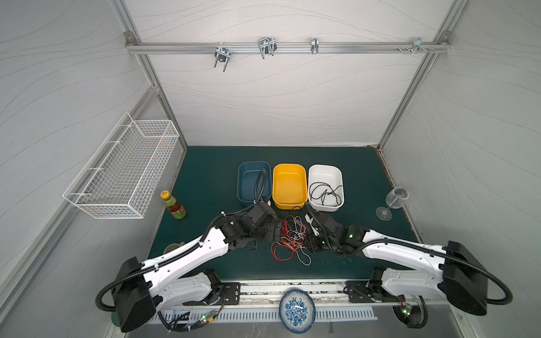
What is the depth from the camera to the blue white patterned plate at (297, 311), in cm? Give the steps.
Real span ≈ 12.2 cm
Edge pixels: (279, 311), (315, 311)
Span in pixels = 315 - 279 = 36 px
Focal length ≈ 210 px
Distance = focal length * real span / span in pixels = 210 * 12.2 / 36 = 71.2 cm
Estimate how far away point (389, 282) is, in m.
0.616
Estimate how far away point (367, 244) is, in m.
0.540
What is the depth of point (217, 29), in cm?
79.2
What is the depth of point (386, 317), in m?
0.713
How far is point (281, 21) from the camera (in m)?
0.769
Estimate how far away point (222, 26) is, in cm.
78.6
